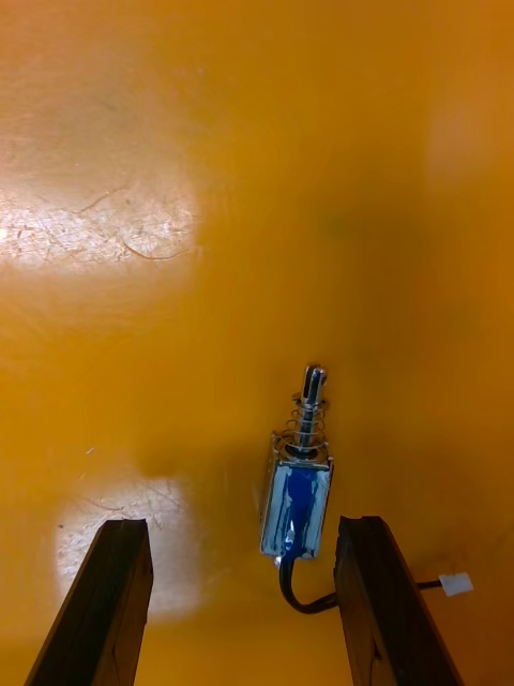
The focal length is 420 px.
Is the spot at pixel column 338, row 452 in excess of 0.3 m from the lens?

no

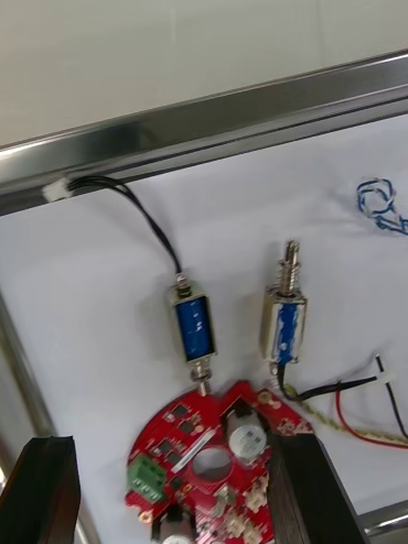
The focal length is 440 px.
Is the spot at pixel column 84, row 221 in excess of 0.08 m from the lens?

yes

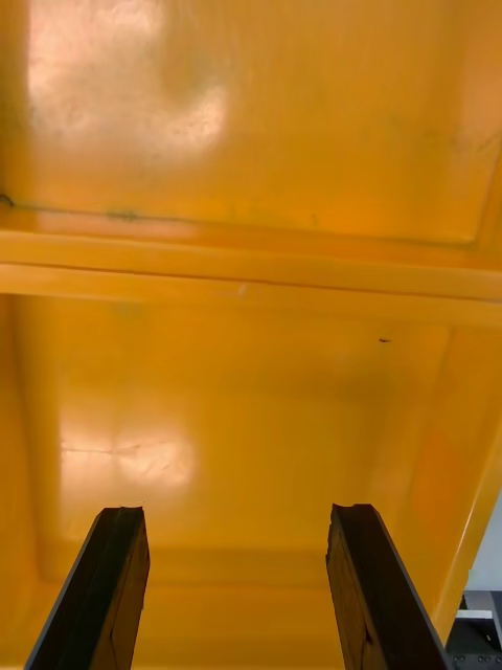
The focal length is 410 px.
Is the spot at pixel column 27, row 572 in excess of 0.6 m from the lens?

no

